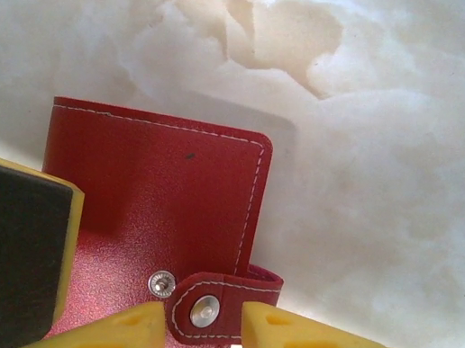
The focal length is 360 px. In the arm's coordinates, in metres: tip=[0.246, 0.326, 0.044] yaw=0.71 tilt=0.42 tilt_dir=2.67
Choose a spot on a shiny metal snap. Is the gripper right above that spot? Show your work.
Shiny metal snap: at (205, 307)
Spot straight below the gripper: (208, 305)
Error right in the image ≈ -0.001 m
Error up in the image ≈ -0.001 m
Image right, in the arm's axes = (cos(yaw), sin(yaw)) = (cos(0.71), sin(0.71)) = (0.758, 0.652)
Image up, in the arm's axes = (-sin(yaw), cos(yaw)) = (-0.652, 0.758)
Move = error right * image right + error up * image up = -0.001 * (0.758, 0.652) + (-0.001) * (-0.652, 0.758) = (0.000, -0.001) m
New position = tip + move = (0.246, 0.326) + (0.000, -0.001) = (0.246, 0.325) m
Distance to move = sqrt(0.000^2 + (-0.001)^2) = 0.001 m
Lined up (within 0.02 m)? 0.001 < 0.02, so yes
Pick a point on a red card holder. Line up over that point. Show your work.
Red card holder: at (171, 185)
Spot straight below the gripper: (208, 305)
Error right in the image ≈ -0.013 m
Error up in the image ≈ 0.035 m
Image right, in the arm's axes = (cos(yaw), sin(yaw)) = (cos(0.71), sin(0.71)) = (0.758, 0.652)
Image up, in the arm's axes = (-sin(yaw), cos(yaw)) = (-0.652, 0.758)
Move = error right * image right + error up * image up = -0.013 * (0.758, 0.652) + 0.035 * (-0.652, 0.758) = (-0.033, 0.018) m
New position = tip + move = (0.246, 0.326) + (-0.033, 0.018) = (0.213, 0.344) m
Distance to move = sqrt((-0.033)^2 + 0.018^2) = 0.038 m
Lined up to begin with (within 0.02 m)? 0.038 >= 0.02, so no
